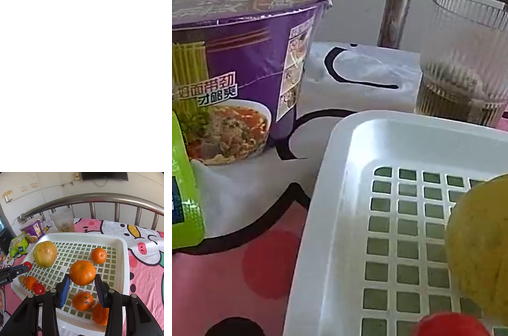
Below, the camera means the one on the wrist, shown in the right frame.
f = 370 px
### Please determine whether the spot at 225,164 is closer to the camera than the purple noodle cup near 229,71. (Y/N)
N

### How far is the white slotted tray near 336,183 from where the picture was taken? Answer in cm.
I'd estimate 18.3 centimetres.

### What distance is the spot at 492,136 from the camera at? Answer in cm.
23.0 centimetres from the camera.

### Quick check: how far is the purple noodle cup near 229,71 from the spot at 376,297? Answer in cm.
approx 14.7 centimetres

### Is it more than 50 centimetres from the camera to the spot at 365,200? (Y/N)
N

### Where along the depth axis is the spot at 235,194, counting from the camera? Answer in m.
Maybe 0.207 metres.

